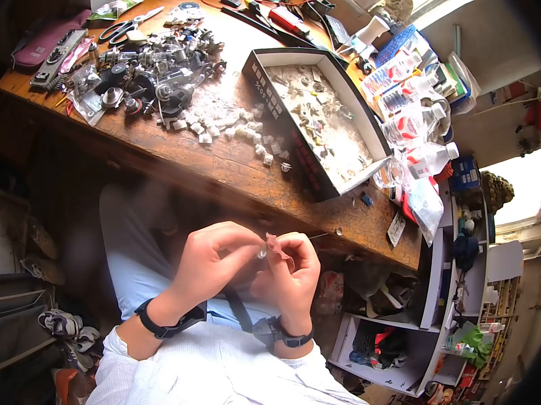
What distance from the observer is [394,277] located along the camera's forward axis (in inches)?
50.52

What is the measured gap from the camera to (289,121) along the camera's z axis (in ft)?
1.056

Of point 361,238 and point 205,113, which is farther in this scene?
point 361,238

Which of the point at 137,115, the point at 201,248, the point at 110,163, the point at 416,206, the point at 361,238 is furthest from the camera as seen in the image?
the point at 416,206

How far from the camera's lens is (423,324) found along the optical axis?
2.602ft

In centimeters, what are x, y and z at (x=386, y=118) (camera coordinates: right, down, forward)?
(39.5, -28.2, 58.3)

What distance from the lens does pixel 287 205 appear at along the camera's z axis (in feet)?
1.146

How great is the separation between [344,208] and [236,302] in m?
0.359

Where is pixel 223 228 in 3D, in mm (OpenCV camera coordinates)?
(-54, 30, 237)

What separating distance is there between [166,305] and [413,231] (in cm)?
66.6

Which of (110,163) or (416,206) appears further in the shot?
(416,206)

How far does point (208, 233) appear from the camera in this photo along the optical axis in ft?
0.742

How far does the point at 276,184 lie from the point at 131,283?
1.317ft

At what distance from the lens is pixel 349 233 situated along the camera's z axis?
1.327 ft

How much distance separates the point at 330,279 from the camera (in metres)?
1.263

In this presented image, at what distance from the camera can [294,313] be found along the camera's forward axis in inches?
10.31

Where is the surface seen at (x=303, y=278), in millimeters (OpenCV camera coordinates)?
(45, 100, 262)

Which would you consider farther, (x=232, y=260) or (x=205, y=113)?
(x=205, y=113)

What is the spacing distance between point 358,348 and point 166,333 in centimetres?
164.0

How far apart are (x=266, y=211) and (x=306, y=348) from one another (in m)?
0.289

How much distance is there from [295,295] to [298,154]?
22.7cm

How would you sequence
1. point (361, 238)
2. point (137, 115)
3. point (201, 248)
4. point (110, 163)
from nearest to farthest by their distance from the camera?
point (201, 248)
point (137, 115)
point (110, 163)
point (361, 238)

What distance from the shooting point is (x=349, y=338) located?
50.07 inches
